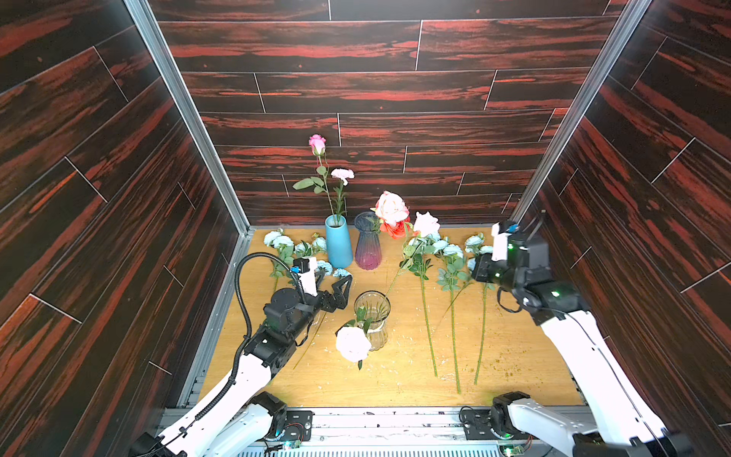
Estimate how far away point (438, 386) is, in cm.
82.1
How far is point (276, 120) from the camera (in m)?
0.891
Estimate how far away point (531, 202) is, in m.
1.123
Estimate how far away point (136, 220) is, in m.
0.677
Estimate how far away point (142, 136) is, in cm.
69.6
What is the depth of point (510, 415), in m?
0.636
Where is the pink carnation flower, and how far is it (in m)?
(345, 174), 0.904 m
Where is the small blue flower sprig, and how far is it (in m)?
(288, 250), 1.093 m
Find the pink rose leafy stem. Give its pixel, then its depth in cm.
(389, 206), 67.2 cm
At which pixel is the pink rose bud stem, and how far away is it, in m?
(317, 142), 0.861 m
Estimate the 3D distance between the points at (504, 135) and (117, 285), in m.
1.162
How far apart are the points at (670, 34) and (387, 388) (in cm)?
108.4
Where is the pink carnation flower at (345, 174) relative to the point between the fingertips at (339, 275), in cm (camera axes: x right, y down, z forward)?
0.5, -31.6, 15.8
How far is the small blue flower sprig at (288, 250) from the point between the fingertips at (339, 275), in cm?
42.3
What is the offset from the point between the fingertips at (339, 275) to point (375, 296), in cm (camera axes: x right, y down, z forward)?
9.9, 5.9, 3.5
